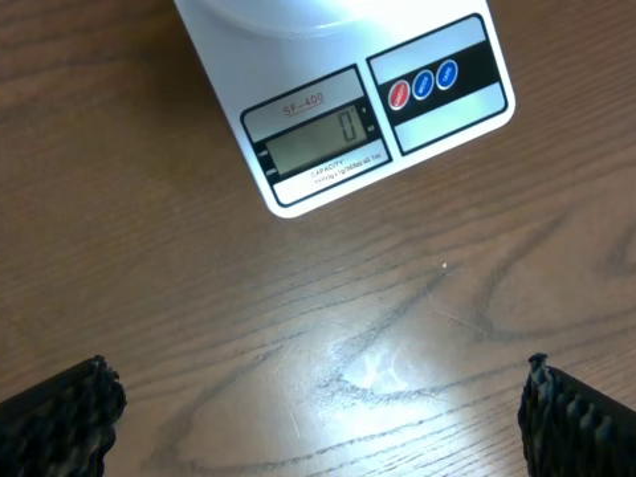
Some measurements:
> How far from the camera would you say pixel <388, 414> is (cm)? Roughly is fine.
26
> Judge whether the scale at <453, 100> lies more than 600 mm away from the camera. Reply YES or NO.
NO
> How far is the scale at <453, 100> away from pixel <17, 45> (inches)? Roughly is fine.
9
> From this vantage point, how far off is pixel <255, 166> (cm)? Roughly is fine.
23
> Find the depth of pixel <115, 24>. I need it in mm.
236
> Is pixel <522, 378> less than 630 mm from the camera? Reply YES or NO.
YES
